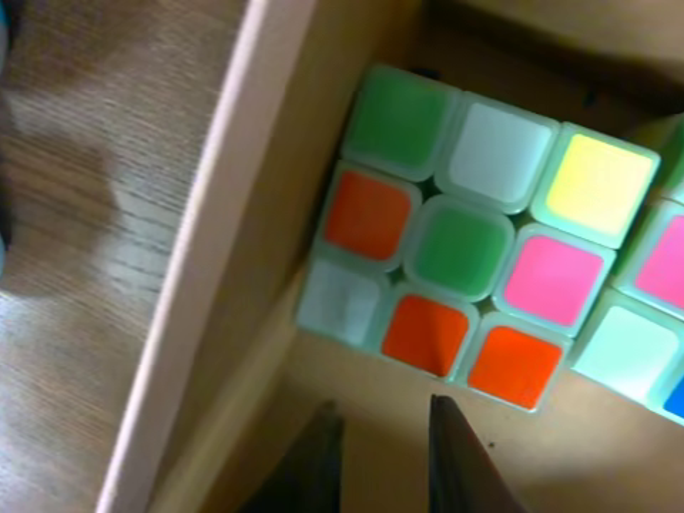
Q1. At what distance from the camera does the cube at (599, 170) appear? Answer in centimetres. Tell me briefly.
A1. 8.4 centimetres or so.

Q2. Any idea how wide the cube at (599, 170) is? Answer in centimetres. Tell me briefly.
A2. Just about 1.8 centimetres.

